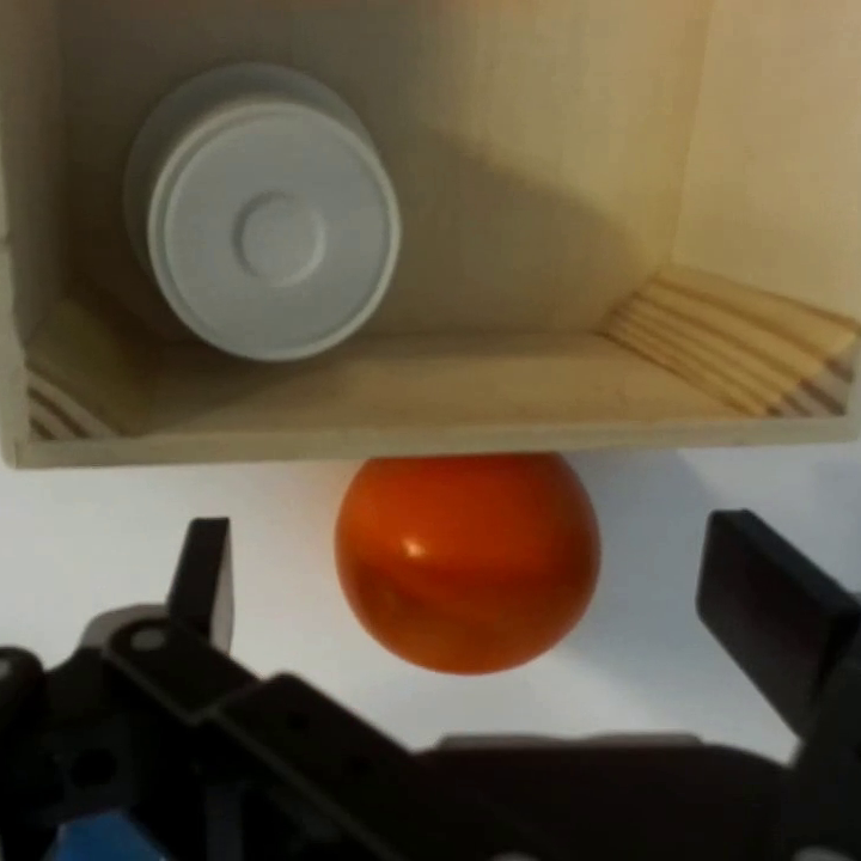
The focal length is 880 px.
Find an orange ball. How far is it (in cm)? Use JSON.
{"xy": [468, 587], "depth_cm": 15.5}
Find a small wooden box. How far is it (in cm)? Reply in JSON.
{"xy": [435, 446], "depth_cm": 13.3}
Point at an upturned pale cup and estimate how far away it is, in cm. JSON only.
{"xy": [276, 229], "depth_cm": 11.8}
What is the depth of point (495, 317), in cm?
17.9
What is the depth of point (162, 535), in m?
0.19
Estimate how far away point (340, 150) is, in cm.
11.6
